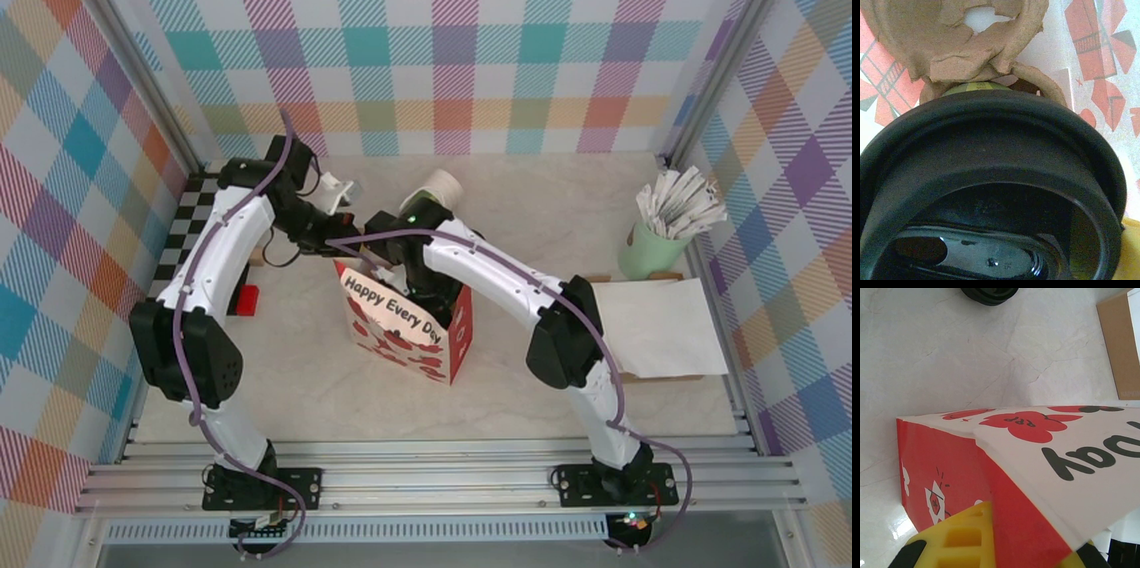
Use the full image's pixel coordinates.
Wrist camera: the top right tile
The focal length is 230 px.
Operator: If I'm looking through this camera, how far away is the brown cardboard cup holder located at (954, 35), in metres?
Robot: 0.150
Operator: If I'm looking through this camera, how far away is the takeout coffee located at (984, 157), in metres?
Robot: 0.057
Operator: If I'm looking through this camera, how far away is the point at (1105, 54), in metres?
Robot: 0.174
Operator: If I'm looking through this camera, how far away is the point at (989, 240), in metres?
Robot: 0.071
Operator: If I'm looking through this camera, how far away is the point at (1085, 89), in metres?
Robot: 0.188
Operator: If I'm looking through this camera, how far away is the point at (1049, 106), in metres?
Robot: 0.066
